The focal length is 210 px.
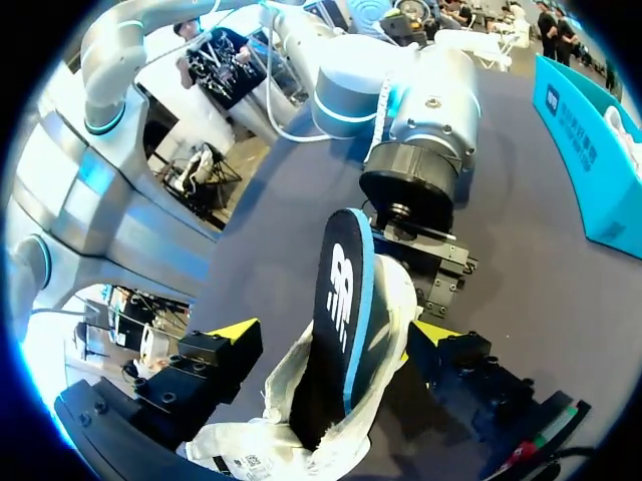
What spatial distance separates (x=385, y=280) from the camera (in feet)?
0.436

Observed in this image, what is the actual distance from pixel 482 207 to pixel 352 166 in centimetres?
21.2

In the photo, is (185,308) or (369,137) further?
(185,308)

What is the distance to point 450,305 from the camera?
0.193 metres

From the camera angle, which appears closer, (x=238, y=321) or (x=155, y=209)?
(x=238, y=321)

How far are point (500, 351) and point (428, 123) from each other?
0.773ft

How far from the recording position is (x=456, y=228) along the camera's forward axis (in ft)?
0.733

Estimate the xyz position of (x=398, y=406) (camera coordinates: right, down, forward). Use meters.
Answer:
(0.067, 0.168, 0.167)

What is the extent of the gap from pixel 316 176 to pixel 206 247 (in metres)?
0.552

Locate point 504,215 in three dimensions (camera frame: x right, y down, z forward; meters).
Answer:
(0.213, -0.039, 0.201)

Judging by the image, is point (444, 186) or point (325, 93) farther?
point (325, 93)

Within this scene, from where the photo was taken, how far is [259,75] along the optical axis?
105.9 cm

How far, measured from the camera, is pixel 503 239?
192 mm

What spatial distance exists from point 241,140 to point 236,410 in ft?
10.716

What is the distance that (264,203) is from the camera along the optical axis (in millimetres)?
384

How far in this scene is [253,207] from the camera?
394 millimetres

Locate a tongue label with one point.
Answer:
[241, 463]

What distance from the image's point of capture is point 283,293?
281mm
